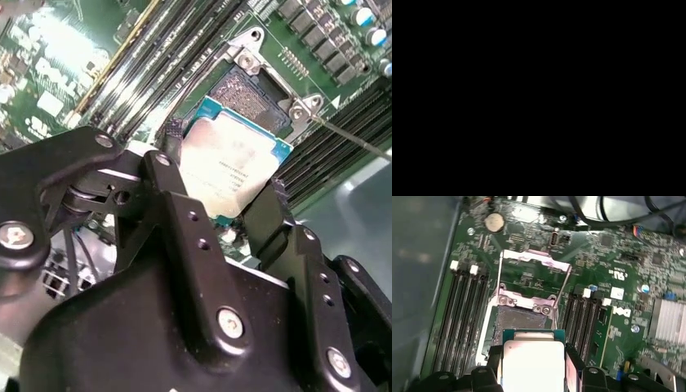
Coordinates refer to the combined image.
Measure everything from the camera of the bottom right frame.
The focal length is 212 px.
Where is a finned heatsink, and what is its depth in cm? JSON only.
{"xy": [671, 321], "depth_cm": 21.3}
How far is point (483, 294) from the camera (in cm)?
22.2
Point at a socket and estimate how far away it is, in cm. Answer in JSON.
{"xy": [520, 321], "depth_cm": 22.1}
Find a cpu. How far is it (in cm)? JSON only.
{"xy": [532, 358], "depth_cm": 14.3}
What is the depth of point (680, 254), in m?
0.23
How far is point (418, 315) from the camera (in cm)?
19.2
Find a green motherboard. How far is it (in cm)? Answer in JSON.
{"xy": [607, 244], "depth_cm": 22.8}
